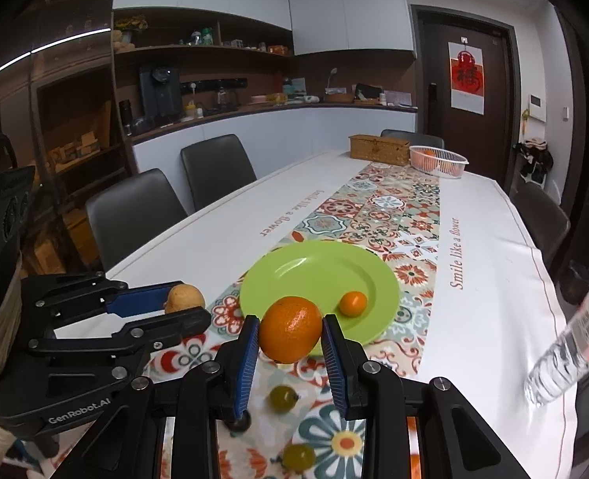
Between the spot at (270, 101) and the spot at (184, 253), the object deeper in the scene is the spot at (270, 101).
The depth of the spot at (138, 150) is 0.816 m.
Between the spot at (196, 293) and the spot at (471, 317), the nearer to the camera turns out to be the spot at (196, 293).
